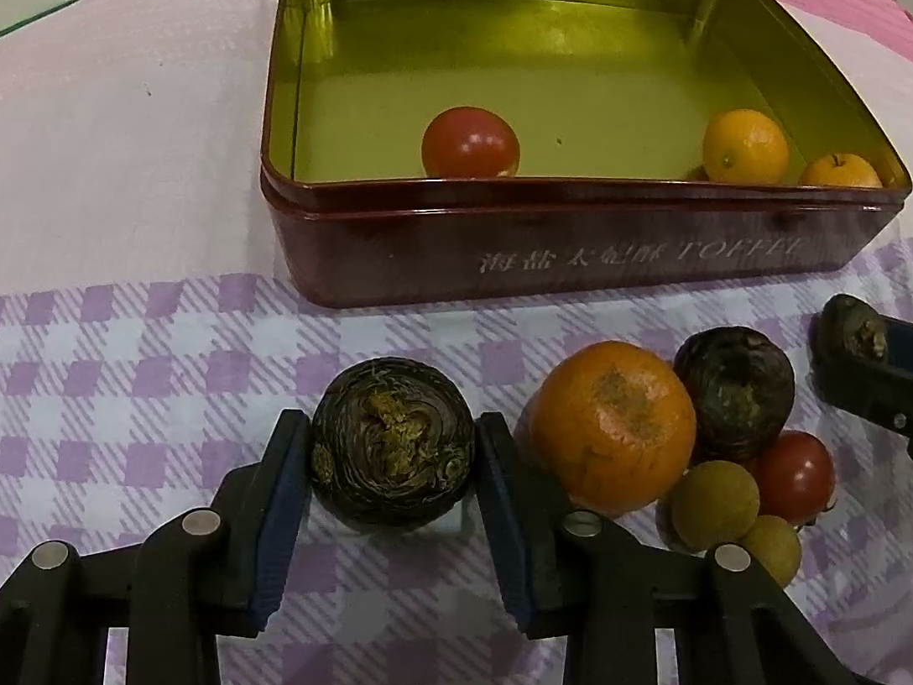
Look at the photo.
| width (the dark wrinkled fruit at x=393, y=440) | 3.4 centimeters |
